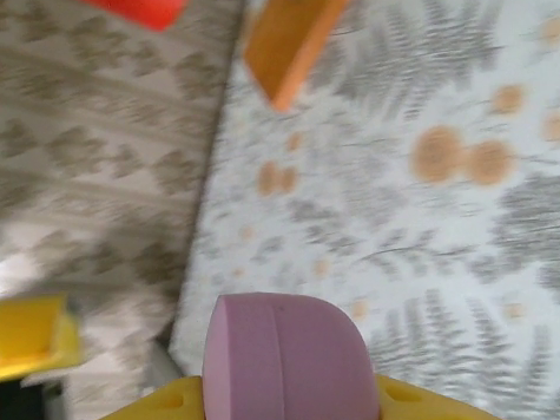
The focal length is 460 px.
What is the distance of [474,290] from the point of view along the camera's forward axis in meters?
0.280

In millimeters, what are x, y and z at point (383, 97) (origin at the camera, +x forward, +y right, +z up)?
(370, 83, 90)

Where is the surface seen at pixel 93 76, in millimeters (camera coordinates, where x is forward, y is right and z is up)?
(601, -242, 174)

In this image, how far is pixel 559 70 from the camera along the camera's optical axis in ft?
0.849

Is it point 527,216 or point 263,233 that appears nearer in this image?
point 527,216

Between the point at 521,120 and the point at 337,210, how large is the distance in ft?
0.538

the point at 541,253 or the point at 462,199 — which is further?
the point at 462,199

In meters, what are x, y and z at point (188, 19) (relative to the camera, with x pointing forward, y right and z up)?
(0.648, -0.128, 0.265)

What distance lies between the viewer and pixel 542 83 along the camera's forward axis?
0.265 meters

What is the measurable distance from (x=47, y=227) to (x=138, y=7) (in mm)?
410

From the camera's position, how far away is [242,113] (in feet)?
1.868

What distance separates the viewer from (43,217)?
604 millimetres

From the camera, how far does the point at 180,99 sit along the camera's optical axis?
666mm

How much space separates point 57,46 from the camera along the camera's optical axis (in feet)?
1.878

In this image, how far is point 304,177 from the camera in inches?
17.45

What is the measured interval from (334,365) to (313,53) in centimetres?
42.1

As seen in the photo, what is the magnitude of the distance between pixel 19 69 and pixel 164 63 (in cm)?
18.0

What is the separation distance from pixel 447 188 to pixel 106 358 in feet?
1.911

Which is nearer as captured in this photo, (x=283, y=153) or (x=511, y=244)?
(x=511, y=244)

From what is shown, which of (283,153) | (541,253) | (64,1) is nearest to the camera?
(541,253)

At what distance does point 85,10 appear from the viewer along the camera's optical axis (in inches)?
22.84

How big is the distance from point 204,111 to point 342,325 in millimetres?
642

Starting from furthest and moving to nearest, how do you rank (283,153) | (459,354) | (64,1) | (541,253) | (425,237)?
(64,1)
(283,153)
(425,237)
(459,354)
(541,253)
